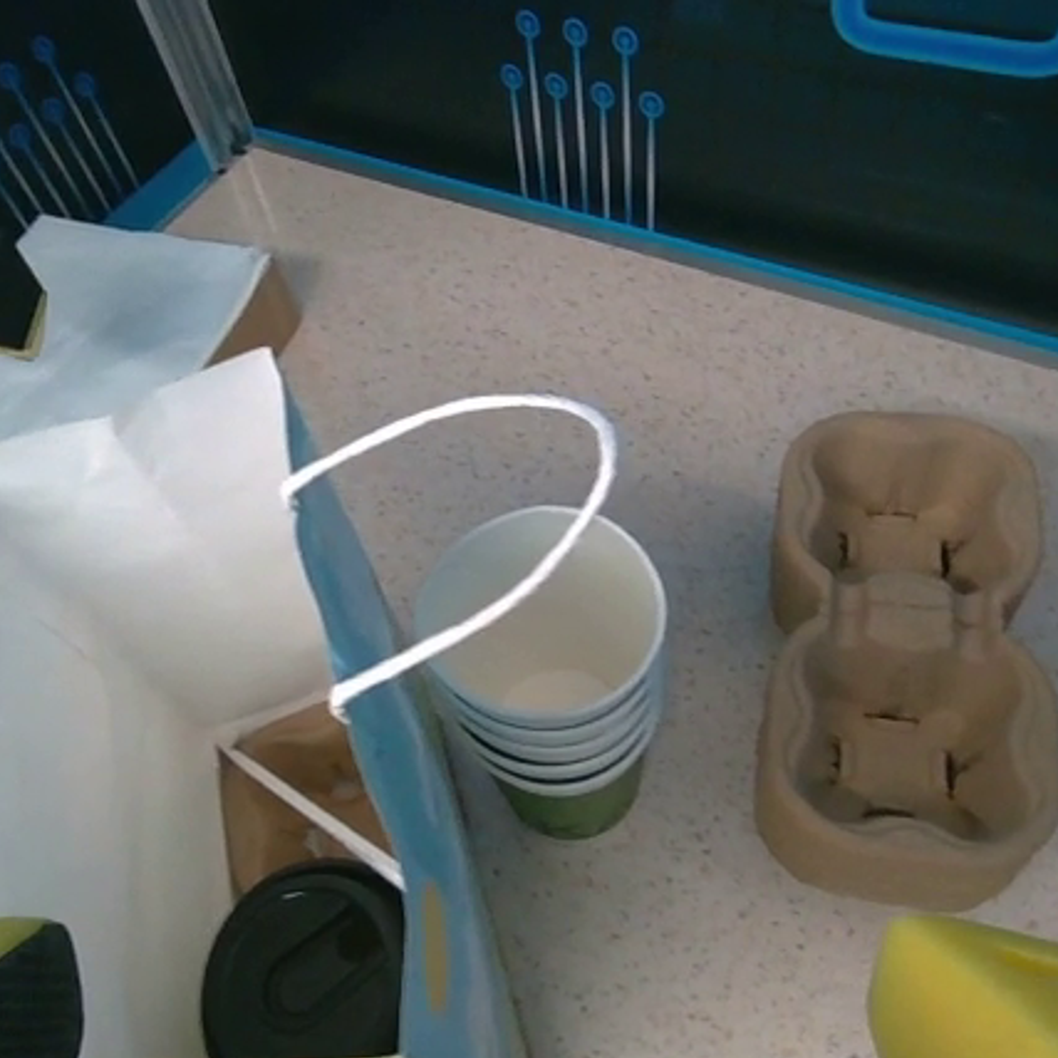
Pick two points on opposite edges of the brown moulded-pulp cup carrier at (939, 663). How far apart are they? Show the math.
Physical span ≈ 9.7 cm
Edge pixels: (782, 653), (1042, 670)
Span in pixels = √((1042 − 782)² + (670 − 653)²) = 261 px
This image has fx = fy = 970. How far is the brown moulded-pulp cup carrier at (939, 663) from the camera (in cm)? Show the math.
Depth = focal length × physical span / span in pixels = 970 × 9.7 / 261 = 36.0 cm
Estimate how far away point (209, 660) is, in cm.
42.3
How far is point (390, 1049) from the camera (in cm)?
30.3
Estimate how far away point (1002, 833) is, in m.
0.352
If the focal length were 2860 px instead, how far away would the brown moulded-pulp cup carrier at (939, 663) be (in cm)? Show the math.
Depth = focal length × physical span / span in pixels = 2860 × 9.7 / 261 = 106.3 cm
